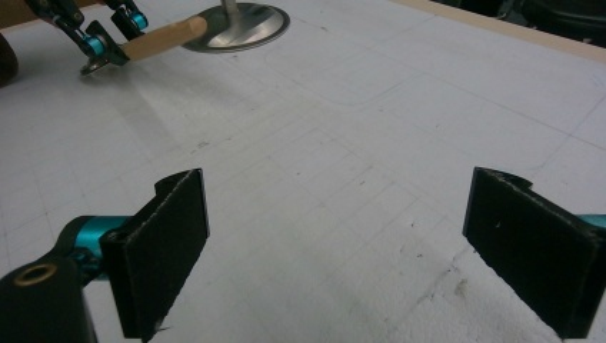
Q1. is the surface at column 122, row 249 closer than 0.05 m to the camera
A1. No

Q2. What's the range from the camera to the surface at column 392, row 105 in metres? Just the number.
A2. 0.269

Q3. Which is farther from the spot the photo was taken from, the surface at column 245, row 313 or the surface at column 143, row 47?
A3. surface at column 143, row 47

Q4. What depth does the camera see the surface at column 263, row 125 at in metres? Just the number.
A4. 0.260

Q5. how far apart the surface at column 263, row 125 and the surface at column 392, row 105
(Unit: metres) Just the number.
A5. 0.112

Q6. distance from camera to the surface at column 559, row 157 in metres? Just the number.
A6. 0.218

